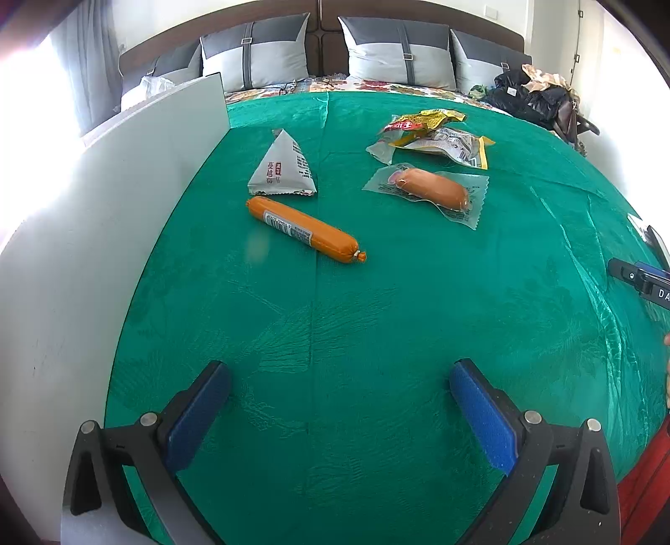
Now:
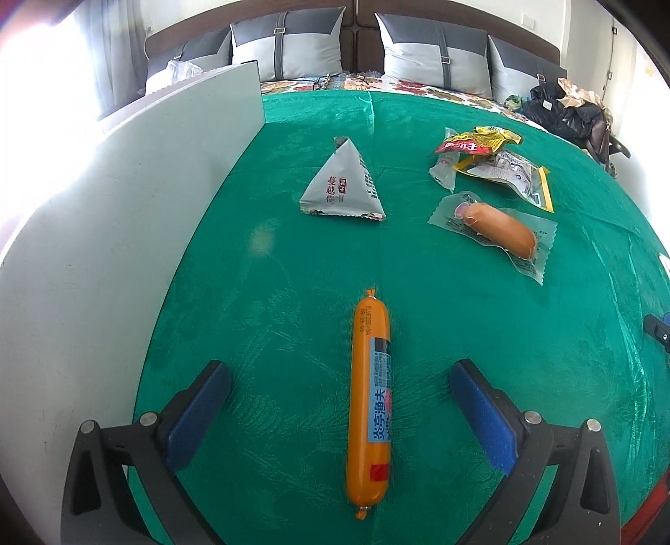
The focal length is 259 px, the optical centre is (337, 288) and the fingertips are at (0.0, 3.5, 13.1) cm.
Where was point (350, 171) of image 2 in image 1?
[284, 156]
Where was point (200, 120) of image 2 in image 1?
[168, 129]
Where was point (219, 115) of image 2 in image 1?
[185, 124]
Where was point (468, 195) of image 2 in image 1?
[402, 165]
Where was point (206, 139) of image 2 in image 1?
[174, 146]
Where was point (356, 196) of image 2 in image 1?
[290, 176]
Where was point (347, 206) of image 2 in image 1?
[283, 186]
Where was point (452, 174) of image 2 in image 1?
[390, 150]
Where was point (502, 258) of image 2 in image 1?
[433, 211]
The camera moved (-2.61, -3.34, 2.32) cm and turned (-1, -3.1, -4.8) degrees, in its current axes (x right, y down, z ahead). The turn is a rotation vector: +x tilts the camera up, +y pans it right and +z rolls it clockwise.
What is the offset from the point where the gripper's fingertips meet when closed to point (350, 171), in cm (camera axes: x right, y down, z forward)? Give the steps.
Match in image 1: (284, 156)
Lens distortion: too large to triangulate
Estimated depth ≈ 15.2 cm
Right of the camera ≈ 0.8 cm
Down from the camera ≈ -7.4 cm
Offset = (right, down, depth) - fingertips = (0.8, -7.4, 15.2) - (0.0, 3.5, 13.1) = (0.8, -10.9, 2.1) cm
Between the fingers? no
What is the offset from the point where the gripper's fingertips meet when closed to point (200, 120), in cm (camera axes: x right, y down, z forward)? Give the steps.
Match in image 1: (168, 129)
Lens distortion: too large to triangulate
Estimated depth ≈ 14.9 cm
Right of the camera ≈ -10.7 cm
Down from the camera ≈ -13.2 cm
Offset = (right, down, depth) - fingertips = (-10.7, -13.2, 14.9) - (0.0, 3.5, 13.1) = (-10.7, -16.7, 1.8) cm
Between the fingers? no
